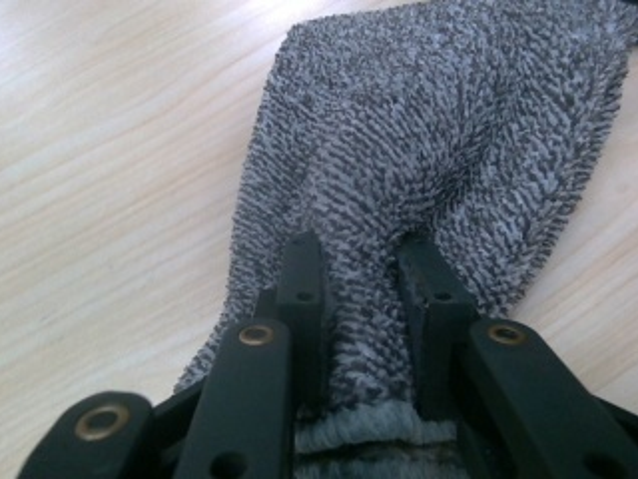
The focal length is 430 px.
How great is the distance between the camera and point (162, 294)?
15.1 cm

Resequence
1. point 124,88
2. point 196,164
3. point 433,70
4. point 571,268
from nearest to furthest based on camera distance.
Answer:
point 433,70 < point 571,268 < point 196,164 < point 124,88

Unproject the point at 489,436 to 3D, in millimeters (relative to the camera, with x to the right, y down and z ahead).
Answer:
(26, 29, 65)

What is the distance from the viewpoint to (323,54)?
120mm

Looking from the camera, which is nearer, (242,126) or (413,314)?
(413,314)

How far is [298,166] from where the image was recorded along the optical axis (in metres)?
0.11

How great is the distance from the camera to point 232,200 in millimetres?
162

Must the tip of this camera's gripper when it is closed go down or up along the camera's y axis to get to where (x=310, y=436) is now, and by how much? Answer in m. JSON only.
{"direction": "down", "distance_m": 0.029}

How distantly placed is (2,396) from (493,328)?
0.526 feet

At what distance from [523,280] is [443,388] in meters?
0.04

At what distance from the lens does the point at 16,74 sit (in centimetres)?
20.8

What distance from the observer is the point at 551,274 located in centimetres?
13.5

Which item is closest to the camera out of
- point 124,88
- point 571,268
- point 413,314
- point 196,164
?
point 413,314

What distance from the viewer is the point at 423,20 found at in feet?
0.38

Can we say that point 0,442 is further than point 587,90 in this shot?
Yes

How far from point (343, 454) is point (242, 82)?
15.4 centimetres

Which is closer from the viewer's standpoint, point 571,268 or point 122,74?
point 571,268

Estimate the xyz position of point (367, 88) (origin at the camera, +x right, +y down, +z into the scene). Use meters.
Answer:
(0.012, -0.036, 0.104)

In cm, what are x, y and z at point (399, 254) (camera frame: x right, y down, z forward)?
(1.7, 0.3, 9.3)

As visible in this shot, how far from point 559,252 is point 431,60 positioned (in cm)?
7.6

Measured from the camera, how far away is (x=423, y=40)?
11.0cm

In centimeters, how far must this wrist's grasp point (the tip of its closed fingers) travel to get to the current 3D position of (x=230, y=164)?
7.9

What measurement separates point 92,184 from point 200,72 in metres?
0.07

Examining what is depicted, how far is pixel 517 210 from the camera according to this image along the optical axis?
100 millimetres

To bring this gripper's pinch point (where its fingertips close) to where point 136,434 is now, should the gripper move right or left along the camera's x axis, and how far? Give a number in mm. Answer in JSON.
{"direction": "left", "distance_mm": 31}

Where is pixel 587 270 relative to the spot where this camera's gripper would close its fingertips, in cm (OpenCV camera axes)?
(7.5, 0.2, 2.1)
